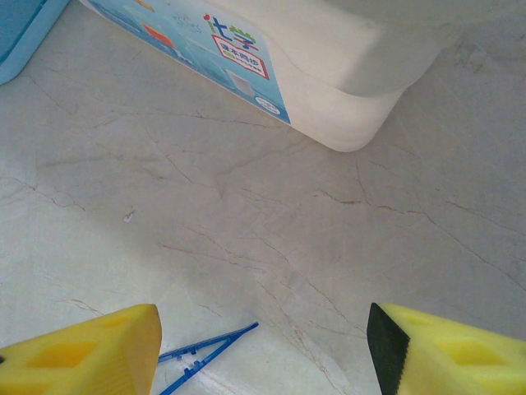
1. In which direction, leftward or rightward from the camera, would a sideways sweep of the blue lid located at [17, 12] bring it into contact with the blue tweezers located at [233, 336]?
rightward
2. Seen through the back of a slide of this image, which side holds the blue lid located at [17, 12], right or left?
right
